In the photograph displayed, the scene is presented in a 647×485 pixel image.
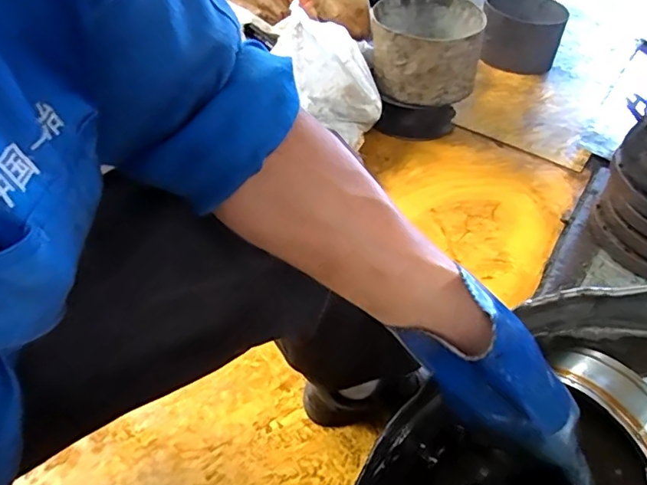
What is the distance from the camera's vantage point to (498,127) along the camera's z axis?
1.413 metres

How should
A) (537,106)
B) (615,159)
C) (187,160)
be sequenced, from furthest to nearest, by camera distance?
(537,106), (615,159), (187,160)

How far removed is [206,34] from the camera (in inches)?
12.27

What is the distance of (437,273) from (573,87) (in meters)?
1.508

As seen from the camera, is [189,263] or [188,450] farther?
[188,450]

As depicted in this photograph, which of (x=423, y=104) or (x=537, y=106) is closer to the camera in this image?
(x=423, y=104)

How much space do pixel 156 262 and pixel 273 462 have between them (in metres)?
0.479

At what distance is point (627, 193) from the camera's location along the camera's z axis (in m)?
0.945

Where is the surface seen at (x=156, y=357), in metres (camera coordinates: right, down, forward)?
(-0.139, 0.097, 0.484)

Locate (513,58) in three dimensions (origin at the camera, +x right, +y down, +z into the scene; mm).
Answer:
(632, -614, 1606)

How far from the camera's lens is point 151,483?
0.786 metres

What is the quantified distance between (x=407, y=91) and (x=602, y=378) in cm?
97.5

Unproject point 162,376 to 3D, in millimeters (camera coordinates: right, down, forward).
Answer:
(-138, 117, 499)

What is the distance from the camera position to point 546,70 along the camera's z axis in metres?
1.586

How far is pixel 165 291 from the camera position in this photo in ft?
1.475

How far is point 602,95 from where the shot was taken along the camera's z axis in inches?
59.60

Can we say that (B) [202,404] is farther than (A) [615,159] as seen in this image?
No

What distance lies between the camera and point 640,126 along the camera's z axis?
0.878 metres

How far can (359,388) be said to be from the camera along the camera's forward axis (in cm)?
74.9

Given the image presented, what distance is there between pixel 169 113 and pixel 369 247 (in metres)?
0.151

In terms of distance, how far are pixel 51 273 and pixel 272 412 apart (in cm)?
64.4

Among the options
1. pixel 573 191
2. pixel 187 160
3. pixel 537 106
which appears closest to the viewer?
pixel 187 160

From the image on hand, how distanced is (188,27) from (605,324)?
46.9 centimetres
